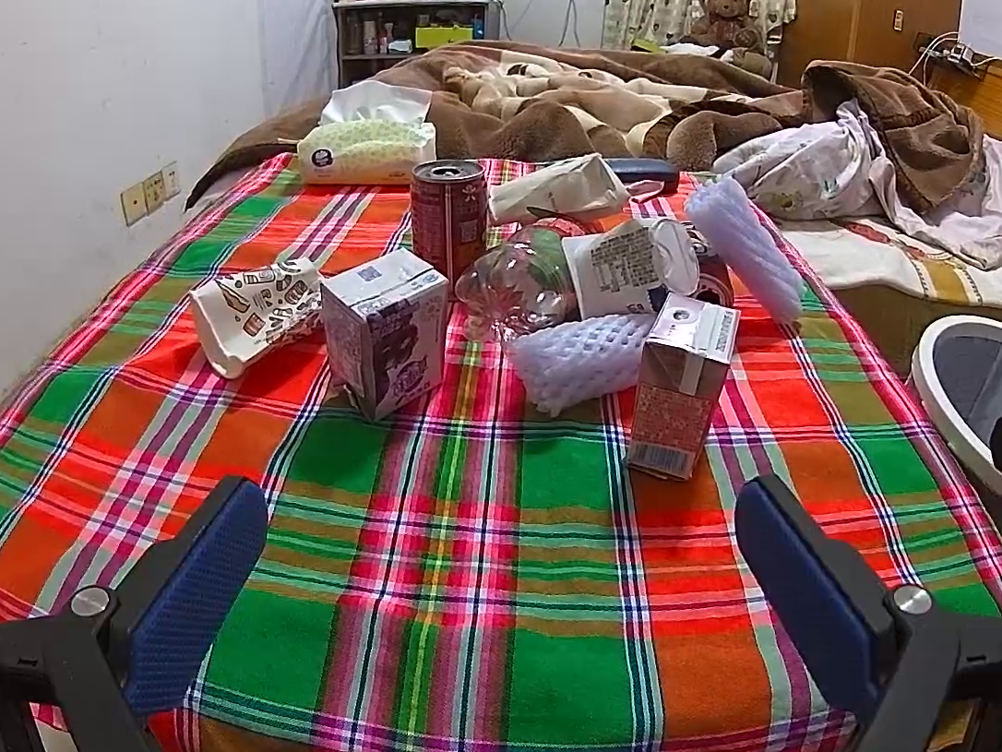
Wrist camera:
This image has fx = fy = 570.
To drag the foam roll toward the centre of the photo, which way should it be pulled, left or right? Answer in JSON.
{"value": "left"}
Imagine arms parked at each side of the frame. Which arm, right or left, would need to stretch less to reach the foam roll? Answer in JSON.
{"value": "right"}
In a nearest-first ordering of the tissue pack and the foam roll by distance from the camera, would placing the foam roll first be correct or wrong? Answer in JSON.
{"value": "correct"}
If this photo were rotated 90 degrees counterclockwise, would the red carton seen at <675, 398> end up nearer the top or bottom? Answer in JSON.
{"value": "top"}
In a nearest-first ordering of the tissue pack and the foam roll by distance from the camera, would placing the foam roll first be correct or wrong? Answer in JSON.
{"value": "correct"}
